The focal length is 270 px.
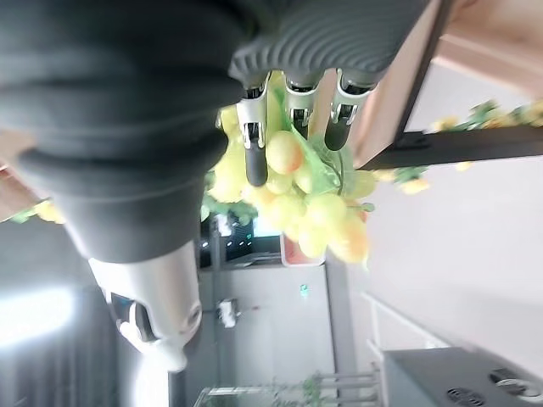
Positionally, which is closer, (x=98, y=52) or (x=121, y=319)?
(x=98, y=52)

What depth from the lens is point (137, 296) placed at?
0.220ft

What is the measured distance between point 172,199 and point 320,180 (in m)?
0.110

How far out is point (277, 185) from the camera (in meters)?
0.159

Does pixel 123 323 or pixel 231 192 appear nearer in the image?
pixel 123 323

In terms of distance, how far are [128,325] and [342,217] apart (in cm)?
11.3

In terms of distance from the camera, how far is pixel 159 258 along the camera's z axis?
6.4 cm

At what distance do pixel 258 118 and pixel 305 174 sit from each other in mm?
42

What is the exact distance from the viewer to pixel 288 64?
8.0cm

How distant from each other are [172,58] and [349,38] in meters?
0.053

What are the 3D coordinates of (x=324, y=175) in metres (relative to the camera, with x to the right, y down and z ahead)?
(0.037, -0.024, 0.153)

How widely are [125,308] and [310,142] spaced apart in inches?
5.15

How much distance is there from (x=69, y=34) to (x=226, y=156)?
0.142 metres

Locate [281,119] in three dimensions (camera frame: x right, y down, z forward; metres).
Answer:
(0.014, -0.060, 0.167)

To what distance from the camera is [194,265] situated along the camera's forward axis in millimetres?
76

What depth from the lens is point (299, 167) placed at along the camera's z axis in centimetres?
15.6

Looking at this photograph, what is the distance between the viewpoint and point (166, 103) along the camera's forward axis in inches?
1.92

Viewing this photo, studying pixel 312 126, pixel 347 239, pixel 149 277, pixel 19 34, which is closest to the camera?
pixel 19 34

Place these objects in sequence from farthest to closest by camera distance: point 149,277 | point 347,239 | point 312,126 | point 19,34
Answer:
point 312,126
point 347,239
point 149,277
point 19,34

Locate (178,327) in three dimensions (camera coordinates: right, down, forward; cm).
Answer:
(-2.3, 3.1, 7.6)

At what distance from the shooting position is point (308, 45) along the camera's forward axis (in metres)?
0.074

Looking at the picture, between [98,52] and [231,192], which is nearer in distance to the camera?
[98,52]

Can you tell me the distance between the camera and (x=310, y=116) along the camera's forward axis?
0.162 meters
